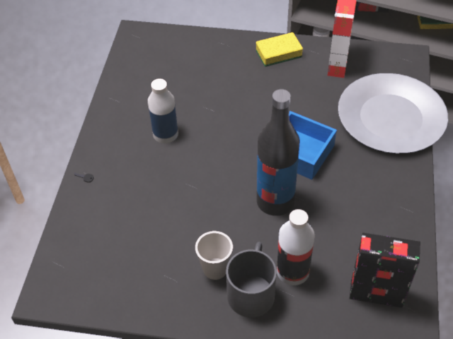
1. I need the actual distance from the box @ (341,37) to pixel (399,227), not the on-screen one. Reply in plain English.
The box @ (341,37) and pixel (399,227) sit about 0.44 meters from each other.
2. Now determine: the bottle @ (277,159) or the box @ (341,37), which is farther from the camera? Reply in plain English.
Comparing the box @ (341,37) and the bottle @ (277,159), the more distant object is the box.
3. What's the camera depth reading for pixel (399,227)? Reply in plain English.
The z-distance from the camera to pixel (399,227) is 1.37 meters.
4. Which is at less depth: pixel (323,236) or pixel (286,22)? Reply in plain English.
Looking at pixel (323,236) and pixel (286,22), the camera sits closer to pixel (323,236).
5. How far from the camera would you say pixel (345,140) is? Reply in plain English.
The depth of pixel (345,140) is 1.51 meters.
6. Is the gap between the camera and pixel (58,318) smaller than 2 meters? Answer yes or no.
yes
